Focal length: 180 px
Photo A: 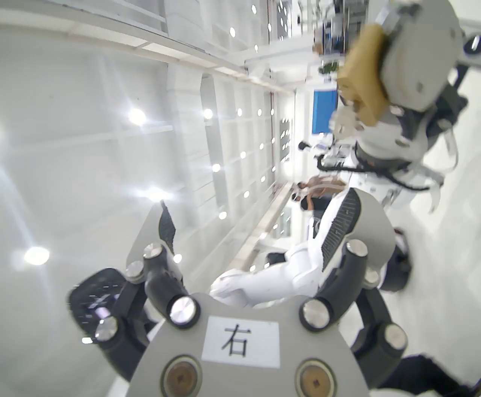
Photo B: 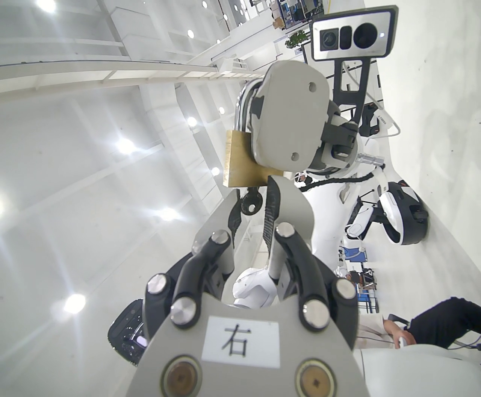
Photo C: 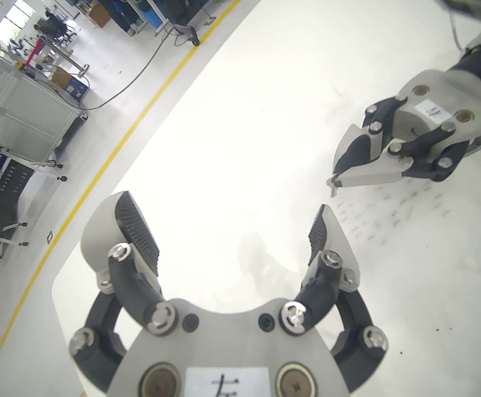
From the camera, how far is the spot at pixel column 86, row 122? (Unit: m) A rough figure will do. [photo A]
3.2 meters

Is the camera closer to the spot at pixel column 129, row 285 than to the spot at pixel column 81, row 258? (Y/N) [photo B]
N

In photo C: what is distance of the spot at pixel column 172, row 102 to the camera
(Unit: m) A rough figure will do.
1.6 meters

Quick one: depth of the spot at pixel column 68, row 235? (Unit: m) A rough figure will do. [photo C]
1.7 meters

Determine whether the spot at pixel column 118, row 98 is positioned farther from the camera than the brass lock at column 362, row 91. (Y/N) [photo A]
Y

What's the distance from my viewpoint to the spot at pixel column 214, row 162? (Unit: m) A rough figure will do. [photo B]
5.5 meters

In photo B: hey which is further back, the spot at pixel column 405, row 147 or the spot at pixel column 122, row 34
the spot at pixel column 122, row 34

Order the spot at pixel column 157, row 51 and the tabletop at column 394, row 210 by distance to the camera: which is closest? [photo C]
the tabletop at column 394, row 210

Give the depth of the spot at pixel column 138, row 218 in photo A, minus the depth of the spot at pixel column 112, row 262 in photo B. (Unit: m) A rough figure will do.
0.8 meters

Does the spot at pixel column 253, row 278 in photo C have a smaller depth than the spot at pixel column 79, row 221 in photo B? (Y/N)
Y

